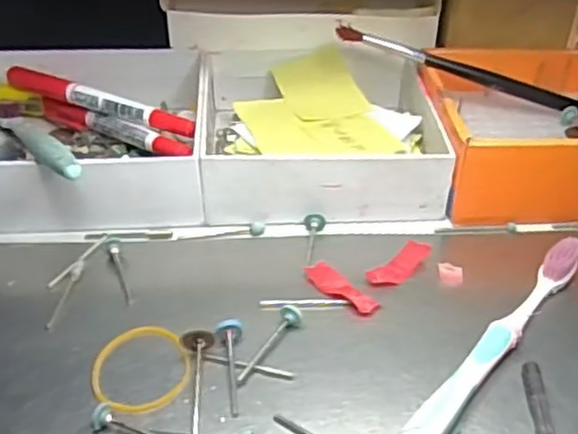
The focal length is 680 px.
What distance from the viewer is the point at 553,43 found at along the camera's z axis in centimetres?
43.8

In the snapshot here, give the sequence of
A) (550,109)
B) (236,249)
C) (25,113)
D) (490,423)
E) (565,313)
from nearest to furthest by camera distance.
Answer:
(490,423) < (565,313) < (236,249) < (550,109) < (25,113)

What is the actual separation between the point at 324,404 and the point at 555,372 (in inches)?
3.93

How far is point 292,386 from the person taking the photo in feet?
0.896

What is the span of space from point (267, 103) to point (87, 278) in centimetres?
16.0

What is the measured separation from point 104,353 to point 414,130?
0.711 feet

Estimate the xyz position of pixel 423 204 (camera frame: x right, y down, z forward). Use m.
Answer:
(0.073, -0.007, 0.366)

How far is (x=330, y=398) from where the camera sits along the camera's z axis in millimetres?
268

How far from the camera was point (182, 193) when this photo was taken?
1.166ft

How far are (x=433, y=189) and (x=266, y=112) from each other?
11.8 centimetres

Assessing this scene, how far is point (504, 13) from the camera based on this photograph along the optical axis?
431 mm

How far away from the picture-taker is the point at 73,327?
30.3 centimetres

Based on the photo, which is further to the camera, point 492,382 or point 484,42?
point 484,42

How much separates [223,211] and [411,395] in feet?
0.481

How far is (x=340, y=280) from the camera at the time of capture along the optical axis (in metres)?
0.323

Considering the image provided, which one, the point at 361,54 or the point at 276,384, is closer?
the point at 276,384

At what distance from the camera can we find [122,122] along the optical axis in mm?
401

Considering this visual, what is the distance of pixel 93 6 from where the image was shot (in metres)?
0.581

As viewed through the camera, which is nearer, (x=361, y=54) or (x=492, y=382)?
(x=492, y=382)

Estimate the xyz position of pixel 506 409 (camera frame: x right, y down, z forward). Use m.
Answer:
(0.087, 0.077, 0.260)

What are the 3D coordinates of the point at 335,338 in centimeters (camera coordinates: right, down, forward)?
(2.0, 5.3, 29.4)

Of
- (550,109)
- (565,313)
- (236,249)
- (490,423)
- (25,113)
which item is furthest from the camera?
(25,113)

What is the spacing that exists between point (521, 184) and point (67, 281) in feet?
0.761
